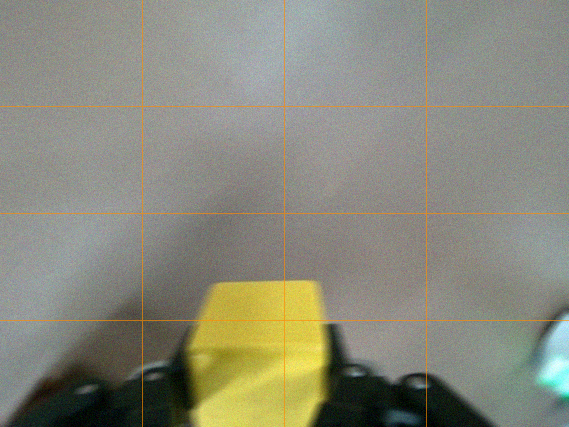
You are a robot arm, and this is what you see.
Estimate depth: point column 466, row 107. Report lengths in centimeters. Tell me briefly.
It's about 47.7 cm away.
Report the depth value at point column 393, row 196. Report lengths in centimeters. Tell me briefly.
50.5 cm.
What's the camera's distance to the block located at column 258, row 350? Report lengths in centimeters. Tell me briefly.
It's roughly 11.8 cm from the lens.
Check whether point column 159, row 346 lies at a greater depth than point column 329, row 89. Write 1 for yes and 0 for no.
1
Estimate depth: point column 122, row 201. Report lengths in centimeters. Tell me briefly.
Looks like 46.8 cm.
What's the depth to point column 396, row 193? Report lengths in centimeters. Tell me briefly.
Depth: 50.5 cm.
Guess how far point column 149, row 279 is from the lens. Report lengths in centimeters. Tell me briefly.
It's about 50.6 cm away.
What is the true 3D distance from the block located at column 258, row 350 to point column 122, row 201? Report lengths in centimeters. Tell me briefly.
41.6 cm or so.
